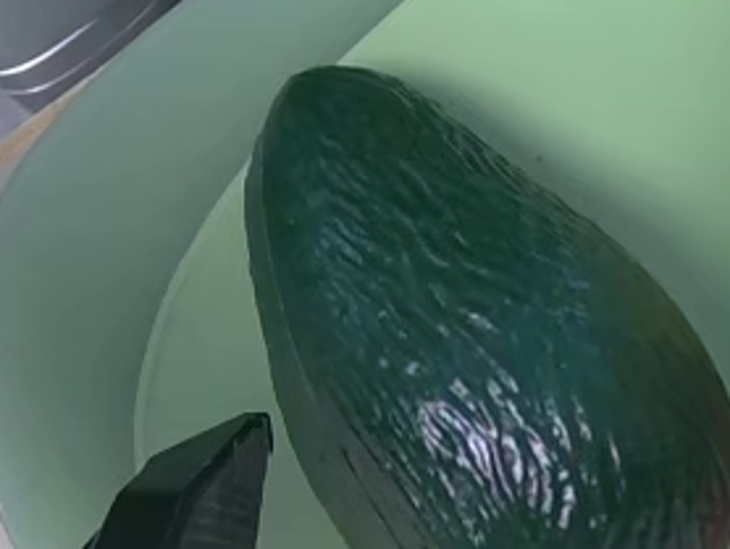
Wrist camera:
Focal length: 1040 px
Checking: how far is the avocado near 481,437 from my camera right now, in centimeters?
It's 12.8 cm away.
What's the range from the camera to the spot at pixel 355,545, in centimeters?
It's about 14.5 cm away.
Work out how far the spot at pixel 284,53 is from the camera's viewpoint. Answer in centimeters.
Close to 17.4 cm.
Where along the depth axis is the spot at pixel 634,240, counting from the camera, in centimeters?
Around 18.3 cm.
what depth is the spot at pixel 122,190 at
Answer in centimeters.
16.6 cm, roughly.
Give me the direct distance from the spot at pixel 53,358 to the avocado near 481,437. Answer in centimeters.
~7.3 cm
